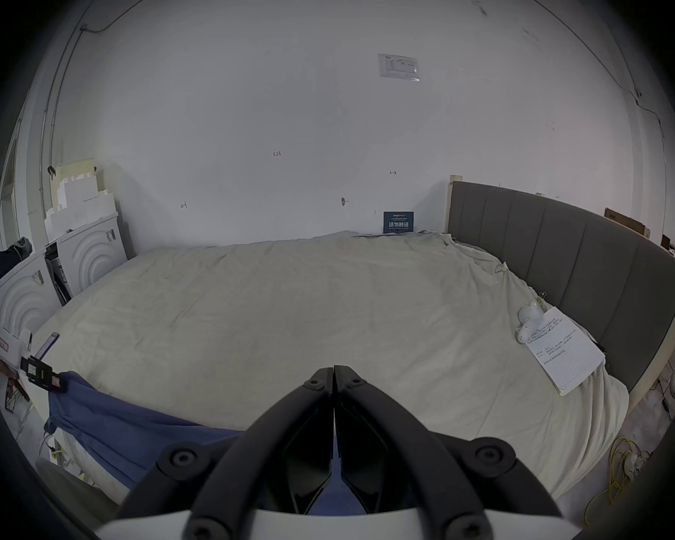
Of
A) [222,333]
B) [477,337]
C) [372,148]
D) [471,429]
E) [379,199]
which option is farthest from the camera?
[379,199]

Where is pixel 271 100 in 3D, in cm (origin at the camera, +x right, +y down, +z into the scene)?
(-34.8, -90.0, 88.7)

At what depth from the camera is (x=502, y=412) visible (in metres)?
0.236

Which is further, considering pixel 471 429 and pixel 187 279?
pixel 187 279

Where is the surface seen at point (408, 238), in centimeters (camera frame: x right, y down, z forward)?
(35.4, -15.7, 102.7)

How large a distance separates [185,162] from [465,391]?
1580mm

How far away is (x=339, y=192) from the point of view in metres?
1.115

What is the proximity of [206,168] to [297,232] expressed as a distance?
677 millimetres

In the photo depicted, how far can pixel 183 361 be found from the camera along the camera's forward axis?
35.7 centimetres

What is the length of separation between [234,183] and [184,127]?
530 mm

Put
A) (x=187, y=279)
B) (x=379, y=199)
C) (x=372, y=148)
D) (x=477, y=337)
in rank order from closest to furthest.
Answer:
(x=477, y=337), (x=187, y=279), (x=372, y=148), (x=379, y=199)

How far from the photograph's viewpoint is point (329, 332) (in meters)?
0.452

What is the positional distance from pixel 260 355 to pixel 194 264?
0.712 meters

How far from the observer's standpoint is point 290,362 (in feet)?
1.245

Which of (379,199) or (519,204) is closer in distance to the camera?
(519,204)

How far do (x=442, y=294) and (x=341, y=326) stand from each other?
0.297 m

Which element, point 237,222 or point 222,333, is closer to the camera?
point 222,333

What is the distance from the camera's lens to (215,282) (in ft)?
2.234

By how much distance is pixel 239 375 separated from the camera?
13.60 inches

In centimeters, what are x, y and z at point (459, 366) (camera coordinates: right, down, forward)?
(23.1, 18.2, 34.0)

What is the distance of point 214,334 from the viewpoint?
1.443 ft

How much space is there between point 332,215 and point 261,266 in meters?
0.539

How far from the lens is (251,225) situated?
1169 mm
